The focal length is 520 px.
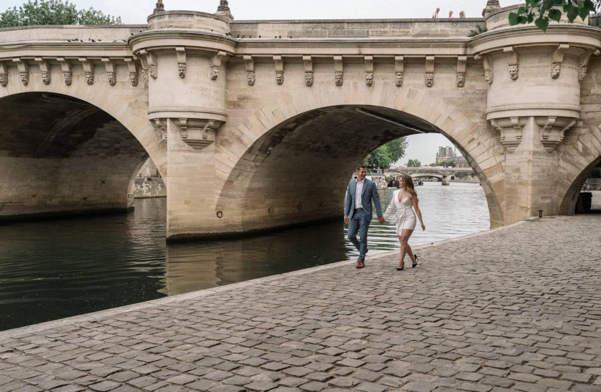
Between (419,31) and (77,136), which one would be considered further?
(77,136)

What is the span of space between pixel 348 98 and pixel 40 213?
51.7 ft

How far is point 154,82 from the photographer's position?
1452 centimetres

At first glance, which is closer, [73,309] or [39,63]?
[73,309]

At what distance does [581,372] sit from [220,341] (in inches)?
106

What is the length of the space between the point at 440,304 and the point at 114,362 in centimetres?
327

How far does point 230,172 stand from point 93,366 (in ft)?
38.1

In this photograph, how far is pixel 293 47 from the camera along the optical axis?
14.1 m

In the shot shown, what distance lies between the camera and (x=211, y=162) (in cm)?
1505

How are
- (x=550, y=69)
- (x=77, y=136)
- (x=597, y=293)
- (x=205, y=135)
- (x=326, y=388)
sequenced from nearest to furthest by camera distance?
(x=326, y=388)
(x=597, y=293)
(x=550, y=69)
(x=205, y=135)
(x=77, y=136)

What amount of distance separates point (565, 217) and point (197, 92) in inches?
410

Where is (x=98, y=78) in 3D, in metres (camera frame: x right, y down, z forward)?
(-6.32, -3.68, 16.30)

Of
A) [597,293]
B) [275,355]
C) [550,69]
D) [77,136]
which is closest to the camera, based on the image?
[275,355]

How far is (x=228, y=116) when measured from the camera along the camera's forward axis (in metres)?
15.2

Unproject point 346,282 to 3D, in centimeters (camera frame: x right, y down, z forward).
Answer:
(59, 111, 671)

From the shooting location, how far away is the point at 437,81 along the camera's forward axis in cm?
1380

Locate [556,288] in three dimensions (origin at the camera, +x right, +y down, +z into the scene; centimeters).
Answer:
(297, 108, 605)

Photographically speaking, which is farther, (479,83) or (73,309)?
(479,83)

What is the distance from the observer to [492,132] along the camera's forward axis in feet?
44.0

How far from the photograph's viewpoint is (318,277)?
23.2ft

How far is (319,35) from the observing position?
47.4 feet

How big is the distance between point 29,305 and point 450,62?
11.1 meters

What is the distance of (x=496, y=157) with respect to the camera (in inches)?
527
